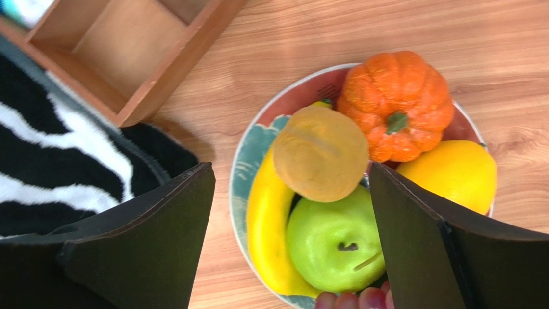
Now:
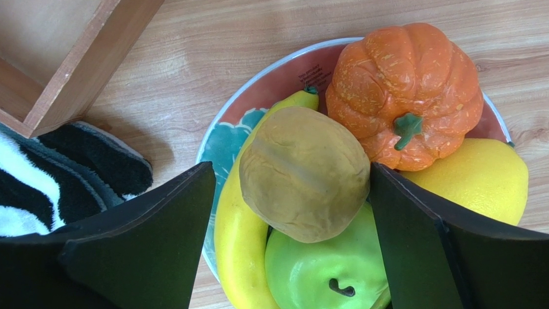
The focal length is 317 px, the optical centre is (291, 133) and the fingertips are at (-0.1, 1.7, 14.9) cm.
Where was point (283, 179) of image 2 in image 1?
[307, 148]
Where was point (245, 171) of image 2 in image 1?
[279, 145]
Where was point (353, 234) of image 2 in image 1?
[357, 205]
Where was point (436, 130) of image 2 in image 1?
[419, 125]
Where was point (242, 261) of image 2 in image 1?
[268, 232]
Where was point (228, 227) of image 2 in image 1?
[260, 203]
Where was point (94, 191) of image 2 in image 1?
[157, 173]
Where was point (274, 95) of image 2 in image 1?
[298, 105]
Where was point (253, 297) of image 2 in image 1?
[275, 266]
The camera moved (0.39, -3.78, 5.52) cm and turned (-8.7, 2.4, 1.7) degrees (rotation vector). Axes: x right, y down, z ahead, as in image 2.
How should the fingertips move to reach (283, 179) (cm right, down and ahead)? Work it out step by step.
In image 1: (307, 148)
Lens distortion: small
Without the rotation = (307, 148) rotated by (8.7, -2.4, -1.7) degrees = (293, 99)
Disparity in y = 99 - 179 = -80 px
Pixels from centre = 99 - 133 = -34 px
Depth = (focal length * move down - pixels from centre * move ahead) / disparity = (317 * (-3.78) - (-34) * 5.52) / (-80) = (-1198.26 - (-187.68)) / (-80) = -1010.58 / (-80) = 12.6 cm
Right of the camera = (x - centre x) * depth / focal length = (283 - 291) * 12.6 / 317 = -0.3 cm
Down from the camera = (y - centre y) * depth / focal length = (179 - 133) * 12.6 / 317 = 1.8 cm
From the fingertips = (right, down, depth) - fingertips = (-0.3, 1.8, 12.6) - (-0.1, 1.7, 14.9) = (-0.2, 0.1, -2.3) cm
If I closed now, would that point be between the fingertips? maybe
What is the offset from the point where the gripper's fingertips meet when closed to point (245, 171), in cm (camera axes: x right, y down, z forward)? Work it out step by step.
In image 1: (279, 145)
Lens distortion: small
Without the rotation = (279, 145) rotated by (8.7, -2.4, -1.7) degrees = (265, 97)
Disparity in y = 97 - 171 = -74 px
Pixels from centre = 97 - 133 = -36 px
Depth = (focal length * move down - pixels from centre * move ahead) / disparity = (317 * (-3.78) - (-36) * 5.52) / (-74) = (-1198.26 - (-198.72)) / (-74) = -999.54 / (-74) = 13.5 cm
Right of the camera = (x - centre x) * depth / focal length = (245 - 291) * 13.5 / 317 = -2.0 cm
Down from the camera = (y - centre y) * depth / focal length = (171 - 133) * 13.5 / 317 = 1.6 cm
From the fingertips = (right, down, depth) - fingertips = (-2.0, 1.6, 13.5) - (-0.1, 1.7, 14.9) = (-1.9, -0.1, -1.4) cm
If I closed now, would that point be between the fingertips? maybe
